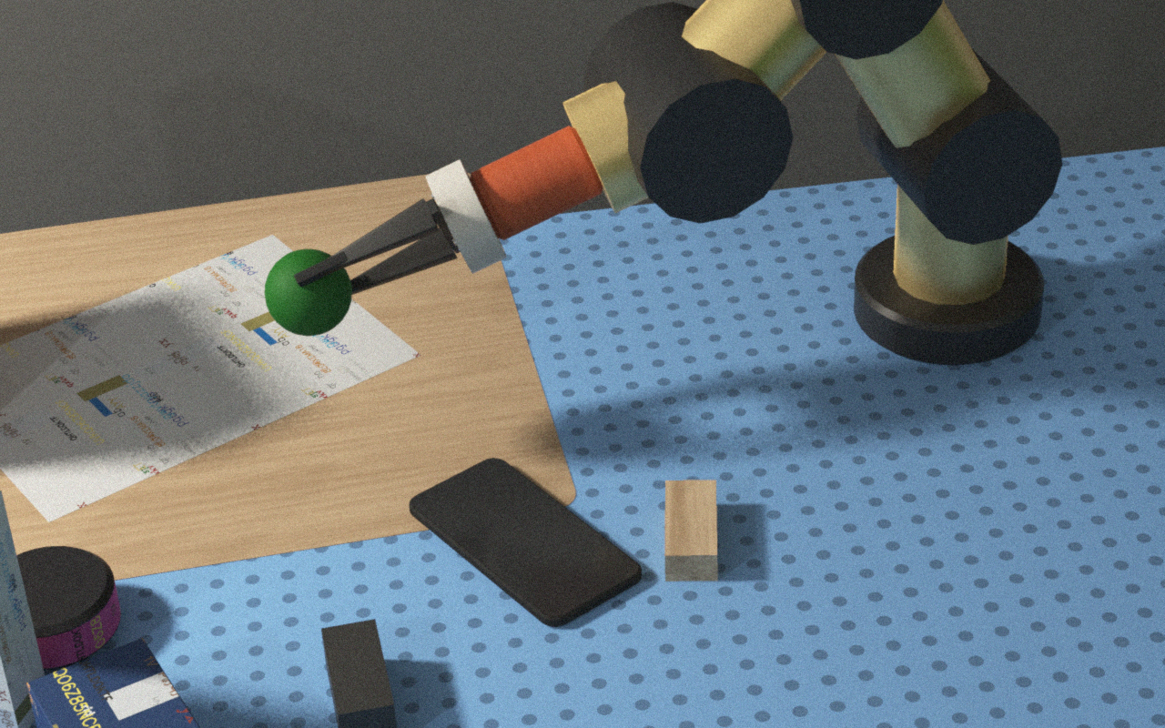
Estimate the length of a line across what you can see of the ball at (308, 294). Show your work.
Real size ≈ 5.6 cm
Edges: (308, 248), (308, 335)
Size in the image = 335 - 248 = 87 px
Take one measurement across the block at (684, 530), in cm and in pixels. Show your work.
Real size ≈ 3.2 cm
Edges: (665, 530), (716, 530)
Size in the image = 716 - 665 = 51 px
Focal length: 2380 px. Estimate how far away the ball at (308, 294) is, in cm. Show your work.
Distance = focal length * real size / size in the image = 2380 * 5.6 / 87 = 153.2 cm
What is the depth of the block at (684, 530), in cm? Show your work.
Distance = focal length * real size / size in the image = 2380 * 3.2 / 51 = 149.3 cm
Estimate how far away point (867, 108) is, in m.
1.67
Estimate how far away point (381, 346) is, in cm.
173.1
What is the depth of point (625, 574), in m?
1.50
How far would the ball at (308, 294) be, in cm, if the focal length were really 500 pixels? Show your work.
Distance = focal length * real size / size in the image = 500 * 5.6 / 87 = 32.2 cm
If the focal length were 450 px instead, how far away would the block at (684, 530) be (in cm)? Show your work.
Distance = focal length * real size / size in the image = 450 * 3.2 / 51 = 28.2 cm
